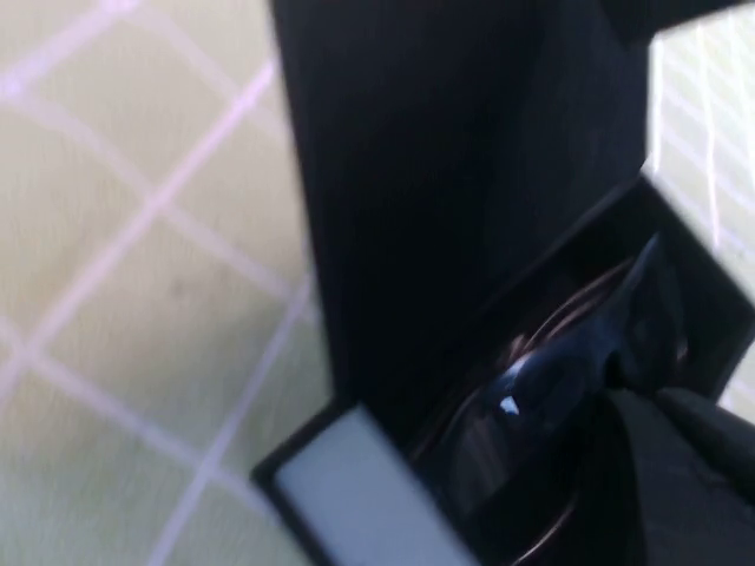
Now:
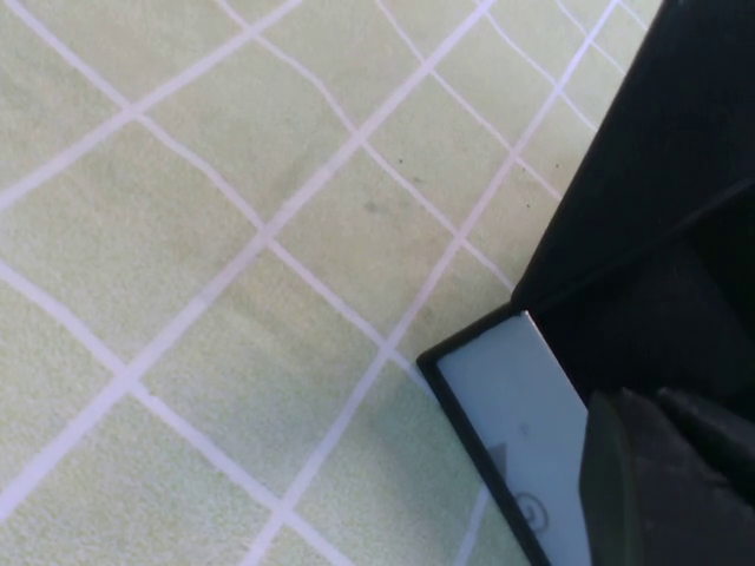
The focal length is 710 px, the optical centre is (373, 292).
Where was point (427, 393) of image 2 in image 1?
[265, 513]
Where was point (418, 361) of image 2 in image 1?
[251, 474]
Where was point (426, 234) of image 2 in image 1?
[253, 308]
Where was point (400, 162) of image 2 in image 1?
[214, 225]
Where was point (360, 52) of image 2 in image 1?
[153, 100]
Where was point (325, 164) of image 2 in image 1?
[110, 245]
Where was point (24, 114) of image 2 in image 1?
out of view
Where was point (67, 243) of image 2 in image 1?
out of view
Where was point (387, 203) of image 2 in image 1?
[199, 279]
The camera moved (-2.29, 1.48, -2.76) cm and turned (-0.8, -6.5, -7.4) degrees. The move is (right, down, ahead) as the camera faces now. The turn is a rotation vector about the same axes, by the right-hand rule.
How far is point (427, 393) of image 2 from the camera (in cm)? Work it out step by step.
Same point in image 1: (265, 513)
Lens distortion: small
Corrected for the turn = (265, 513) rotated by (0.8, 6.5, 7.4) degrees = (320, 489)
Parallax in x = 320 - 427 = -107 px
Pixels from centre = 320 - 373 = -53 px
Depth = (focal length * move right - pixels from centre * move ahead) / parallax = (710 * (-2.29) - (-53) * (-2.76)) / (-107) = (-1625.9 - 146.28) / (-107) = -1772.18 / (-107) = 16.6 cm
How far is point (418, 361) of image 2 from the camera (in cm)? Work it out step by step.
Same point in image 1: (251, 474)
Lens distortion: small
Corrected for the turn = (251, 474) rotated by (0.8, 6.5, 7.4) degrees = (311, 449)
Parallax in x = 311 - 418 = -107 px
Pixels from centre = 311 - 373 = -62 px
Depth = (focal length * move right - pixels from centre * move ahead) / parallax = (710 * (-2.29) - (-62) * (-2.76)) / (-107) = (-1625.9 - 171.12) / (-107) = -1797.02 / (-107) = 16.8 cm
